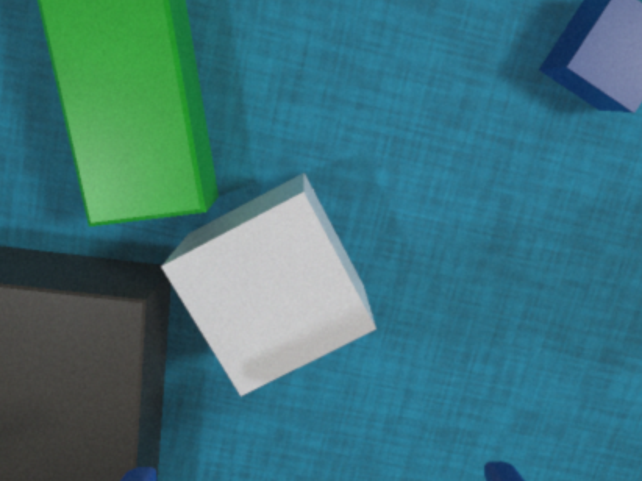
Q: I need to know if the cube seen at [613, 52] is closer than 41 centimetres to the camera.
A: Yes.
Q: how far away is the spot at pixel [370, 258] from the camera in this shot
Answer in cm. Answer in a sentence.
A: From where the picture was taken, the spot at pixel [370, 258] is about 21.4 centimetres away.
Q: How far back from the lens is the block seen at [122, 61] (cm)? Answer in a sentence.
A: The block seen at [122, 61] is at a depth of 17.1 centimetres.
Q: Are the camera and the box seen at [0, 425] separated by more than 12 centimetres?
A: Yes.
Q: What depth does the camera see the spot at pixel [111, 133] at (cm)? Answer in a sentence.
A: From where the picture was taken, the spot at pixel [111, 133] is about 17.5 centimetres away.
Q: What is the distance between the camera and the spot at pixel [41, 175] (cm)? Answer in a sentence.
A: Measured from the camera, the spot at pixel [41, 175] is 20.7 centimetres away.
